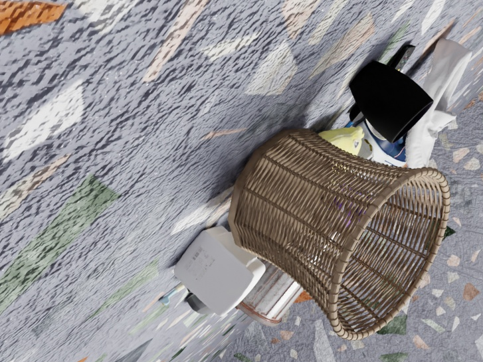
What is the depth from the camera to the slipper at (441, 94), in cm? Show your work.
Edge pixels: (456, 42), (418, 167)
Actual span across the view ≈ 24.3 cm
Span in the image = sqrt((456 - 418)^2 + (167 - 42)^2) = 131 px
Focal length ≈ 610 px
Distance from the camera = focal length * actual span / span in the image = 610 * 24.3 / 131 = 113.2 cm
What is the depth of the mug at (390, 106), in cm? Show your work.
Edge pixels: (360, 69), (415, 124)
Actual span across the view ≈ 11.1 cm
Span in the image = sqrt((415 - 360)^2 + (124 - 69)^2) = 78 px
Distance from the camera = focal length * actual span / span in the image = 610 * 11.1 / 78 = 86.8 cm
